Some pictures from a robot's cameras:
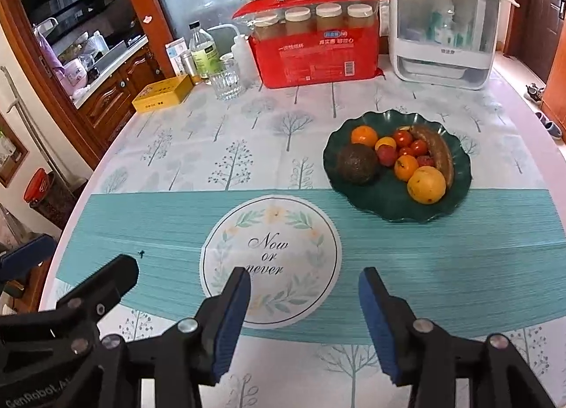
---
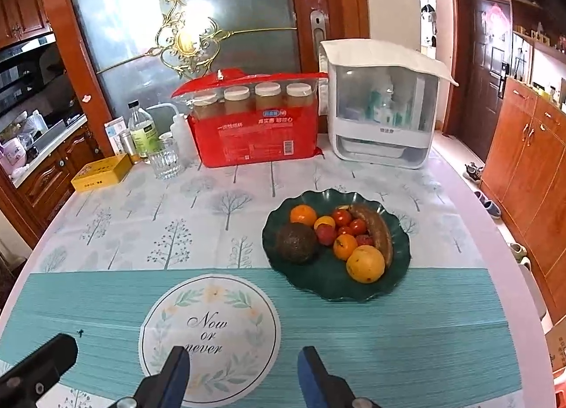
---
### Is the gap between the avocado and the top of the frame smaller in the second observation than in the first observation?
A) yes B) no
B) no

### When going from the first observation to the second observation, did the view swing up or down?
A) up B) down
A) up

